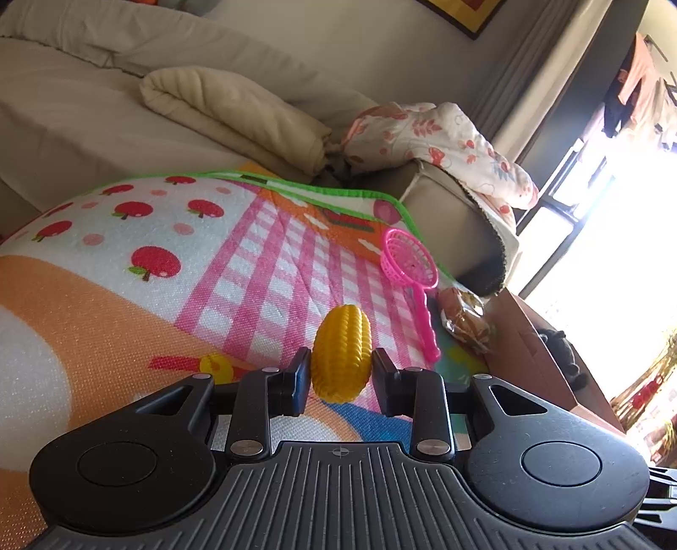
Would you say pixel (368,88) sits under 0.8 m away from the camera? No
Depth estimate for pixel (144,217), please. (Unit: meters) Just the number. 0.190
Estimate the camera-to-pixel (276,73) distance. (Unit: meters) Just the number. 0.847
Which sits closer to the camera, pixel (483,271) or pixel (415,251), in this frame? pixel (415,251)
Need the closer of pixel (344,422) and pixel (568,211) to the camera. pixel (344,422)
